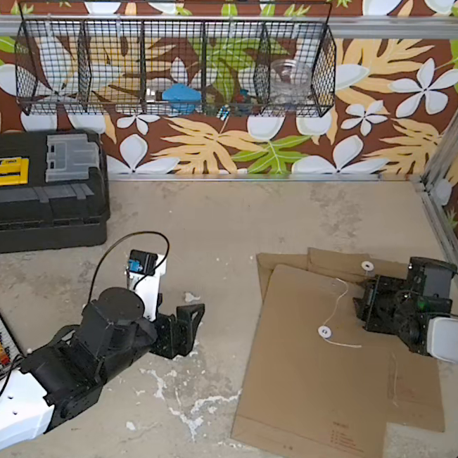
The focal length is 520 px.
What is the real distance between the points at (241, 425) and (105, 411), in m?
0.233
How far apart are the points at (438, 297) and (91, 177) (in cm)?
62.3
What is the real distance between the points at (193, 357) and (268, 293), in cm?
20.7
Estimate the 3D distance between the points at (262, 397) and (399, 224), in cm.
52.7
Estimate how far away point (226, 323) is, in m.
0.991
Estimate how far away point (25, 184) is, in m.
0.971
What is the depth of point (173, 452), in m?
0.843
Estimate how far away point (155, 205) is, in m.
1.174
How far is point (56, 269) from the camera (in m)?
1.070
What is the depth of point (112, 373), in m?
0.633
